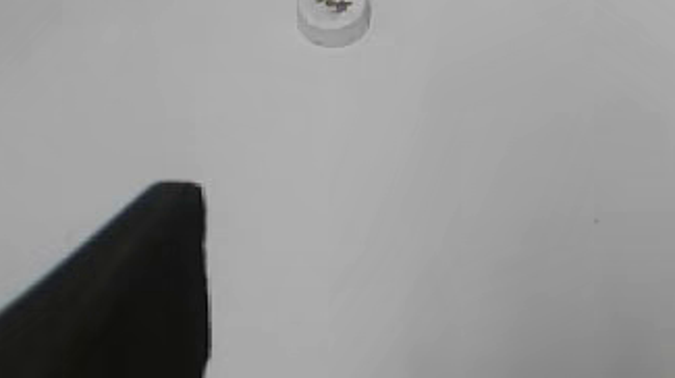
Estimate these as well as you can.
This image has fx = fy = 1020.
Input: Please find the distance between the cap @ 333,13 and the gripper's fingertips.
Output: 31.8 cm.
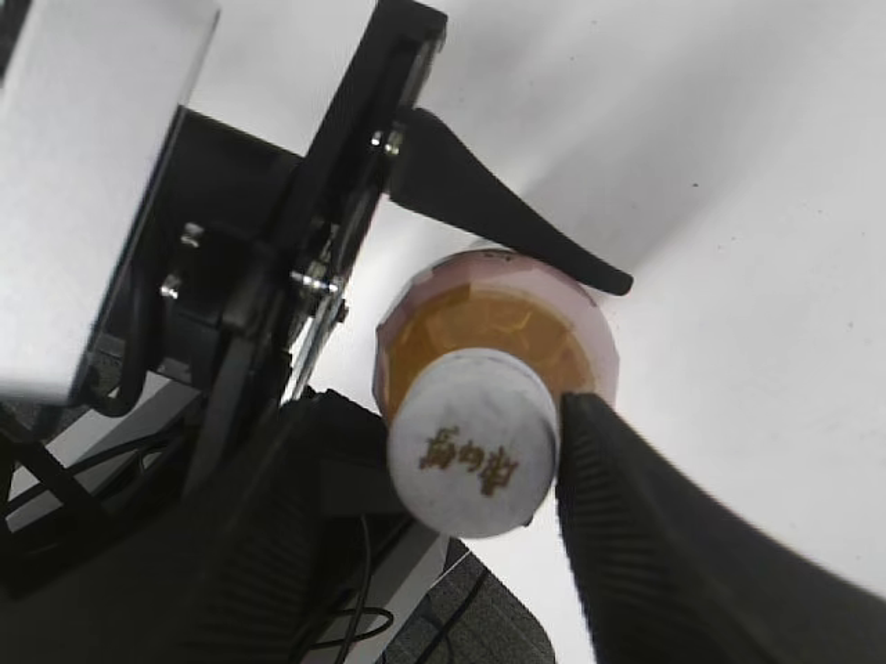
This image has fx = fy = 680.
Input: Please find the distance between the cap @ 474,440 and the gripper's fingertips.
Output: 0.9 cm.
